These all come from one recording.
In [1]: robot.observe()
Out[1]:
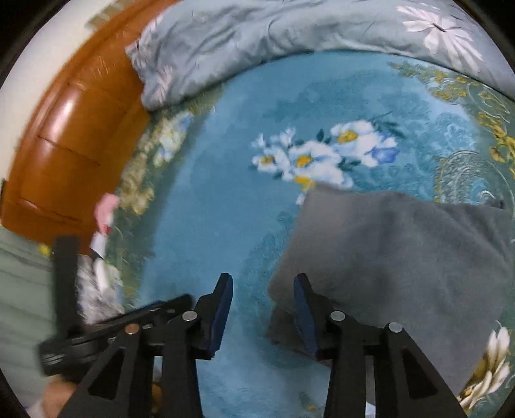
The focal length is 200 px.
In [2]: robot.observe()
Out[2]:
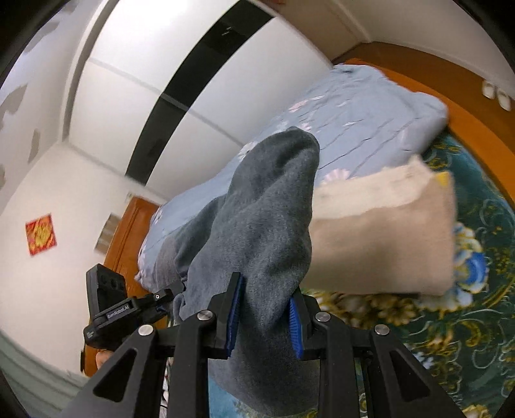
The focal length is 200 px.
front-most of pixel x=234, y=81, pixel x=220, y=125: Pixel x=234, y=81
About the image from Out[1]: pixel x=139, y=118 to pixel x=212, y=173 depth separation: 26.0 centimeters
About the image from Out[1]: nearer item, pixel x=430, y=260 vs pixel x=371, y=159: Pixel x=430, y=260
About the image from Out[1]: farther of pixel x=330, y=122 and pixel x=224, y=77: Pixel x=224, y=77
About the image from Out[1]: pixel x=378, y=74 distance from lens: 23.1 centimeters
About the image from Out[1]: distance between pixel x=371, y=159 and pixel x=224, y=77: 49.0 centimeters
